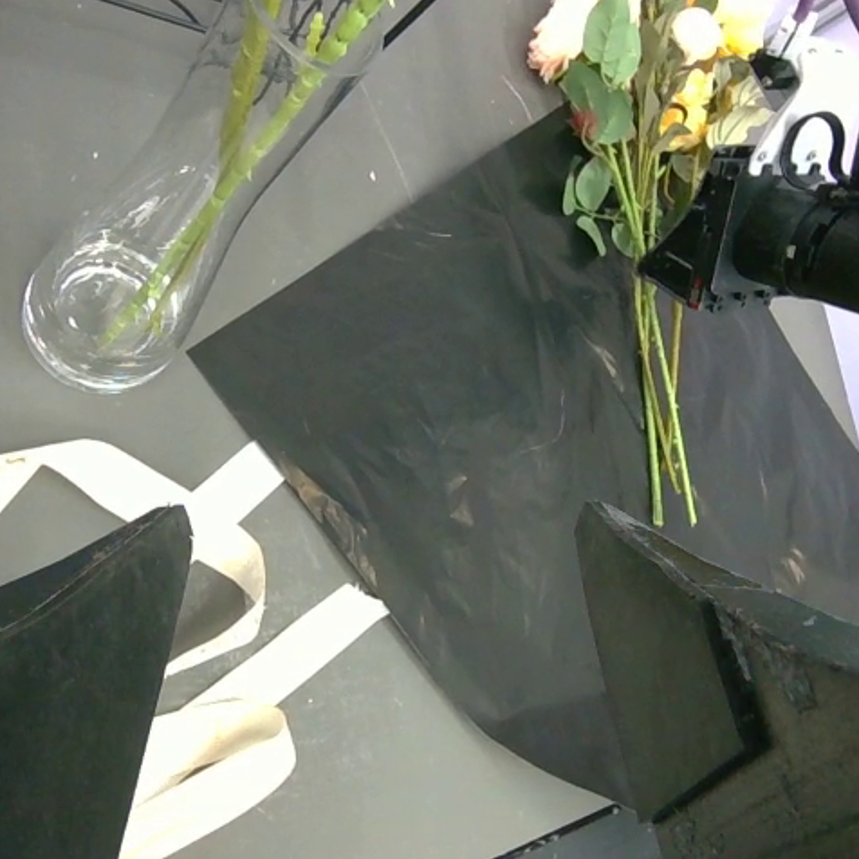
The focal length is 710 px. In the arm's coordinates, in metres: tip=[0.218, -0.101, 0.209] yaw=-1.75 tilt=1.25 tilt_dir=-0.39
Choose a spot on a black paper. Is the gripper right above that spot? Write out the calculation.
Black paper: at (435, 385)
Where the gripper would land: (137, 592)
Gap right in the picture ≈ 0.162 m
Gap up in the picture ≈ 0.131 m
Picture right, in the arm's axes = (cos(yaw), sin(yaw)) = (cos(-1.75), sin(-1.75)) = (-0.178, -0.984)
Picture up, in the arm's axes = (-sin(yaw), cos(yaw)) = (0.984, -0.178)
Move = gap right × picture right + gap up × picture up = 0.162 × (-0.178, -0.984) + 0.131 × (0.984, -0.178) = (0.100, -0.183) m
Target = tip + move = (0.218, -0.101) + (0.100, -0.183) = (0.318, -0.284) m
Length of the move = √(0.100² + (-0.183)²) = 0.209 m
Lined up (within 0.02 m)? 0.209 ≥ 0.02, so no
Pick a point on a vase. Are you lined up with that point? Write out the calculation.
Vase: at (110, 277)
Where the gripper would land: (137, 592)
Gap right in the picture ≈ -0.031 m
Gap up in the picture ≈ 0.140 m
Picture right, in the arm's axes = (cos(yaw), sin(yaw)) = (cos(-1.75), sin(-1.75)) = (-0.178, -0.984)
Picture up, in the arm's axes = (-sin(yaw), cos(yaw)) = (0.984, -0.178)
Move = gap right × picture right + gap up × picture up = -0.031 × (-0.178, -0.984) + 0.140 × (0.984, -0.178) = (0.143, 0.006) m
Target = tip + move = (0.218, -0.101) + (0.143, 0.006) = (0.361, -0.095) m
Length of the move = √(0.143² + 0.006²) = 0.143 m
Lined up (within 0.02 m)? 0.143 ≥ 0.02, so no
